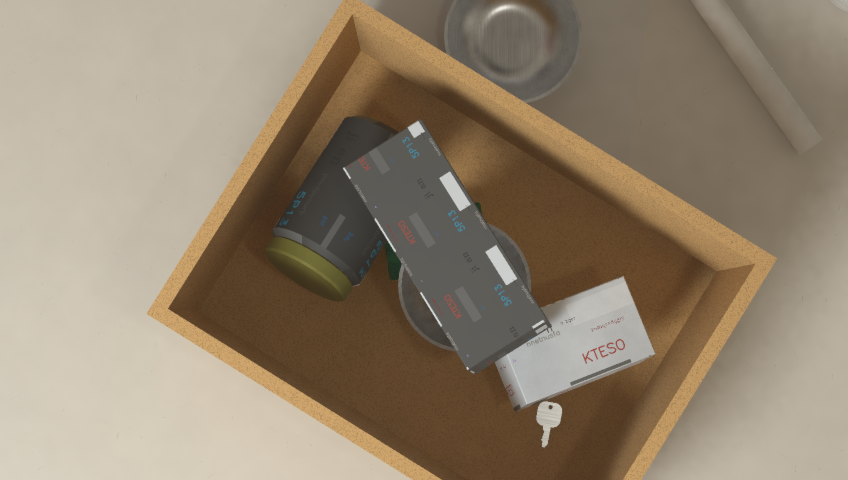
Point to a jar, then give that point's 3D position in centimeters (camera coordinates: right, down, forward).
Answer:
(331, 218), at (-7.8, -1.8, 173.0)

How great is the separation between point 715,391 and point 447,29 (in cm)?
40.2

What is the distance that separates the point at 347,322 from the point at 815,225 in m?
0.43

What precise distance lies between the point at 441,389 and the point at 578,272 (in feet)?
0.53

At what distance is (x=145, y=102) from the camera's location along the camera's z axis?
6.090ft

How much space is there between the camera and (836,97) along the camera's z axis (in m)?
1.86

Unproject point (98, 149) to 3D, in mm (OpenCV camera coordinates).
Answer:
(-293, -81, 1854)

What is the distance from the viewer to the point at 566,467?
183.9 centimetres

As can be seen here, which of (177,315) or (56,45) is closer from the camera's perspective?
(177,315)

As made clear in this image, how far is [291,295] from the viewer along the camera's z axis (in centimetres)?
184.6

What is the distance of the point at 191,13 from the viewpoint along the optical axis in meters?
1.86

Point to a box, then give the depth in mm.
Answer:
(577,345), 1710 mm

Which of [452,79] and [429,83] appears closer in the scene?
[452,79]

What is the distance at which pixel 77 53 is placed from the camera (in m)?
1.86

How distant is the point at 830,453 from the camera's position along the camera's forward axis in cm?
184.3

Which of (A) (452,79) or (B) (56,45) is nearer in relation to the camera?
(A) (452,79)

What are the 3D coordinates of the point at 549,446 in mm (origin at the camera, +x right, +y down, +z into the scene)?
(112, 184, 1840)

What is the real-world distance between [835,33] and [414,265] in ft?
1.58

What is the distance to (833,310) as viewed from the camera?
6.063ft
